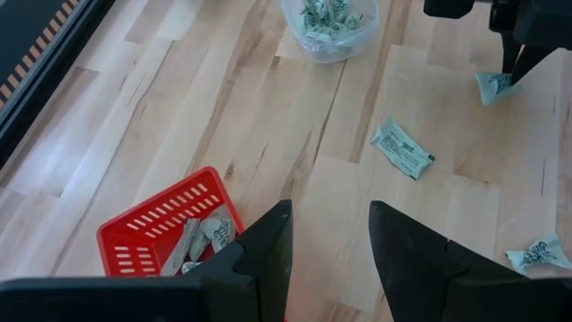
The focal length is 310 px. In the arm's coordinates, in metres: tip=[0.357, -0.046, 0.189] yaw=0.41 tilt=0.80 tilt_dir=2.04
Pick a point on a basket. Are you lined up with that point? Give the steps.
Basket: pixel (137, 238)
Going straight down, the gripper lands at: (329, 270)
Error right in the picture ~ -0.178 m
Error up in the picture ~ 0.028 m
Picture right, in the arm's axes = (cos(yaw), sin(yaw)) = (cos(0.41), sin(0.41)) = (0.917, 0.399)
Picture up, in the arm's axes = (-sin(yaw), cos(yaw)) = (-0.399, 0.917)
Move = error right * picture right + error up * picture up = -0.178 * (0.917, 0.399) + 0.028 * (-0.399, 0.917) = (-0.174, -0.045) m
New position = tip + move = (0.357, -0.046) + (-0.174, -0.045) = (0.183, -0.091) m
Distance to move = sqrt((-0.174)**2 + (-0.045)**2) = 0.180 m
Lined up (within 0.02 m)? 0.180 >= 0.02, so no
